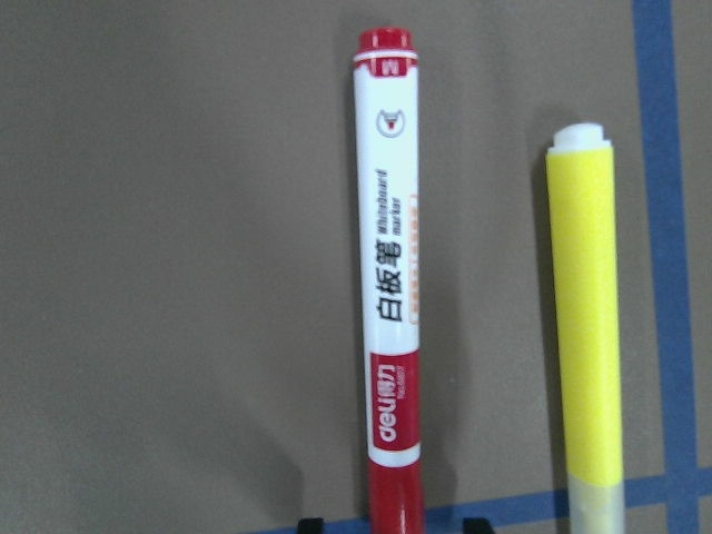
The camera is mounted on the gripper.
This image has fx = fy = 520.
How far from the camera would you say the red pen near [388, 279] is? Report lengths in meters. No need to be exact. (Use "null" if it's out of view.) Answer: Approximately 0.13 m
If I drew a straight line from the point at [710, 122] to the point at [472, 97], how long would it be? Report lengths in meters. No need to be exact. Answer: Approximately 0.07 m
